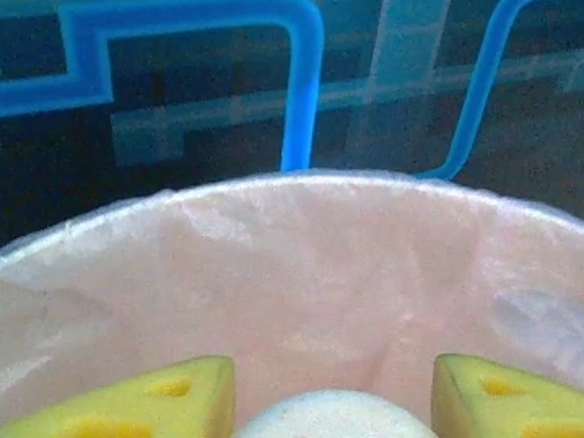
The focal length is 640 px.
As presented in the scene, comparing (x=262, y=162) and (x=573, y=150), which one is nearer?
(x=262, y=162)

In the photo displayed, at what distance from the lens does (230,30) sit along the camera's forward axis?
284mm

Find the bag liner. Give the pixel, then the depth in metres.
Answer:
[342, 254], 0.197 metres

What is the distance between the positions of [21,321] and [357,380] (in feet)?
0.397

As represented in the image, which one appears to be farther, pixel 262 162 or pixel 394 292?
pixel 262 162

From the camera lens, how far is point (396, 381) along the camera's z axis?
0.770 ft

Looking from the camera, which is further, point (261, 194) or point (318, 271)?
point (318, 271)

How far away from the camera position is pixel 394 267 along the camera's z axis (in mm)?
201

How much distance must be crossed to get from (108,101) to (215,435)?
0.232 meters

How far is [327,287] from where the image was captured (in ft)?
0.675

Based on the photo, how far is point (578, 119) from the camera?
0.426 metres

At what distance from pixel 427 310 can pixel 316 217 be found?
0.054 metres

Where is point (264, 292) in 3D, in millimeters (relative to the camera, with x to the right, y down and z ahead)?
(-8, 22, 201)

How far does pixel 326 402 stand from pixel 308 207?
0.355ft

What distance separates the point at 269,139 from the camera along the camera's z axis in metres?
0.339

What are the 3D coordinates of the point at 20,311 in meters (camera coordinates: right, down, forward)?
(-0.067, 0.022, 0.162)

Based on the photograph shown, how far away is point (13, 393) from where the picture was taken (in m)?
0.175

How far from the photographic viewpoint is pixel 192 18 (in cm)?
27.3
